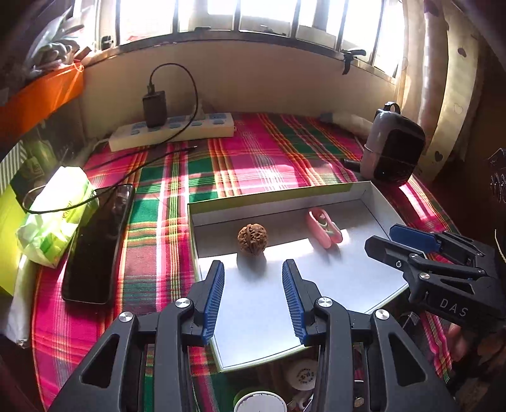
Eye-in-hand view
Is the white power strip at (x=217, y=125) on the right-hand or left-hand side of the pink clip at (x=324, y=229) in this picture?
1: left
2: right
1
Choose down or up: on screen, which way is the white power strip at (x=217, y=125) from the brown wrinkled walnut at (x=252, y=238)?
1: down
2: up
2
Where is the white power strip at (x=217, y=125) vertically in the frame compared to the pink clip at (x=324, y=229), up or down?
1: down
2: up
2
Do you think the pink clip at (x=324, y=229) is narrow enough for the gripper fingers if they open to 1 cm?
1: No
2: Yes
1
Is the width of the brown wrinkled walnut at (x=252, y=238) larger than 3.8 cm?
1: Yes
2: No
2
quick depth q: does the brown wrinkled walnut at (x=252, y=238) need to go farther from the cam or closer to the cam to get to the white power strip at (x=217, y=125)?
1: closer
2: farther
2
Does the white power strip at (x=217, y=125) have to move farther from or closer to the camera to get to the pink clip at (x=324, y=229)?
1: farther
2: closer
2
